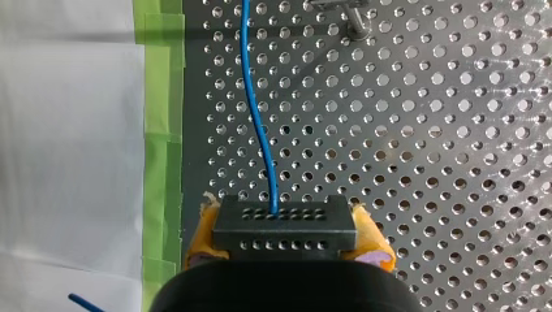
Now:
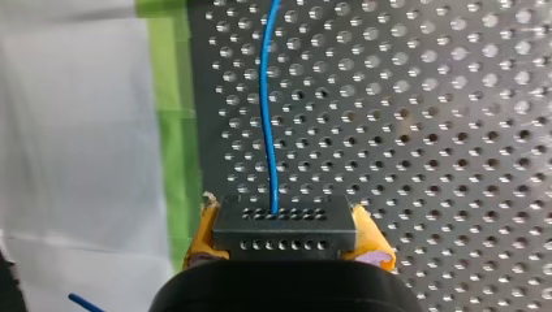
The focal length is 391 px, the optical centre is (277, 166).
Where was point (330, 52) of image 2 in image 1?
[317, 94]
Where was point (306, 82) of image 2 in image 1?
[293, 119]
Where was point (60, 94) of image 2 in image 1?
[47, 107]
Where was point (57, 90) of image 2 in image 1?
[45, 103]
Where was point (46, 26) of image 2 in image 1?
[41, 41]
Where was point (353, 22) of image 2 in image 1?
[341, 69]
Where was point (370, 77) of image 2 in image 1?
[354, 120]
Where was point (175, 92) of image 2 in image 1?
[165, 117]
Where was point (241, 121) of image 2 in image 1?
[227, 150]
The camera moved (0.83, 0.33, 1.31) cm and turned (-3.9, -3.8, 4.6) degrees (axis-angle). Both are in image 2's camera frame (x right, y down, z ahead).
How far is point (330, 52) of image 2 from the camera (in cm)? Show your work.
Match in image 1: (317, 94)
Lens distortion: small
With the camera's turn undone = (317, 94) rotated by (3.9, 3.8, -4.6) degrees = (337, 61)
Parallax in y = 61 − 52 = 9 px, too small to triangulate
Depth ≈ 30.8 cm
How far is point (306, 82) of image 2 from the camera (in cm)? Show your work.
Match in image 1: (293, 119)
Lens distortion: small
With the camera's turn undone = (293, 119) rotated by (3.9, 3.8, -4.6) degrees = (314, 89)
Parallax in x = 314 − 306 = 8 px, too small to triangulate
Depth ≈ 31.9 cm
